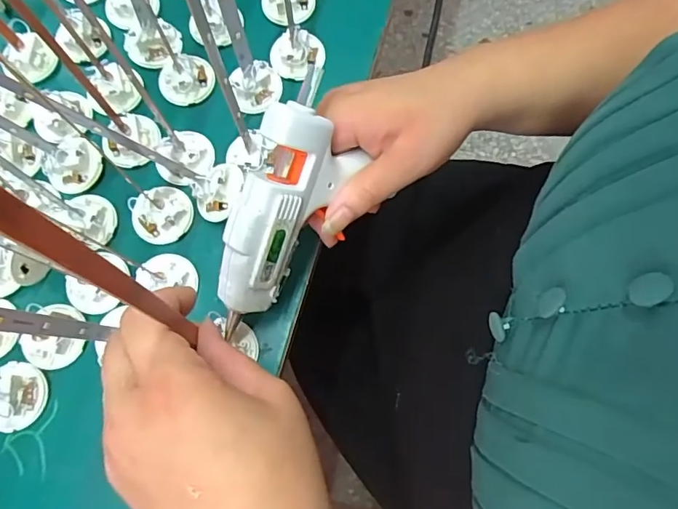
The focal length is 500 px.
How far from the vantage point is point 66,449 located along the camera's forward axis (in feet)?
0.942

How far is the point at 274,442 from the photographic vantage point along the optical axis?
18.1 centimetres

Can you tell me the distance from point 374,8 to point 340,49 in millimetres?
42

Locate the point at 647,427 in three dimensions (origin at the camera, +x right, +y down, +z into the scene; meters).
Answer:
(0.084, 0.047, 0.135)

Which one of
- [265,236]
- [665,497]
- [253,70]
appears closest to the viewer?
[665,497]

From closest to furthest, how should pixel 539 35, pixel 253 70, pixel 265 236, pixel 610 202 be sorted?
pixel 610 202
pixel 265 236
pixel 539 35
pixel 253 70

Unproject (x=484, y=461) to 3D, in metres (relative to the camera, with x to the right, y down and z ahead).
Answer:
(0.052, 0.074, 0.178)

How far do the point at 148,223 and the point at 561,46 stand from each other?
0.272 meters

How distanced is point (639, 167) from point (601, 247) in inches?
1.24

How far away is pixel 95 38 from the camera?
0.353 meters

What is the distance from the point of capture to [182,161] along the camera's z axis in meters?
0.320

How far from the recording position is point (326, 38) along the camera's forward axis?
36.6cm

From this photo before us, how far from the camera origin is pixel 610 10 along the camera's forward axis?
300mm

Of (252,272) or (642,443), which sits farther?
(252,272)

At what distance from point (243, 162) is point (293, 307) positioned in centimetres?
9.9

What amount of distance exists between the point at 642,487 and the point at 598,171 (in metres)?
0.113

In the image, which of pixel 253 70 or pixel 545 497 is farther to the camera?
pixel 253 70

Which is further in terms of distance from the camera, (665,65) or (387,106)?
(387,106)

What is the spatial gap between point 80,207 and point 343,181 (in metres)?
0.168

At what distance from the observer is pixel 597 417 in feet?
0.479

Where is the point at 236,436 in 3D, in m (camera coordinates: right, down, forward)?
(-0.036, 0.064, 0.175)

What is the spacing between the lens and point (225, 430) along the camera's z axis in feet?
0.572

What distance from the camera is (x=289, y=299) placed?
1.030ft
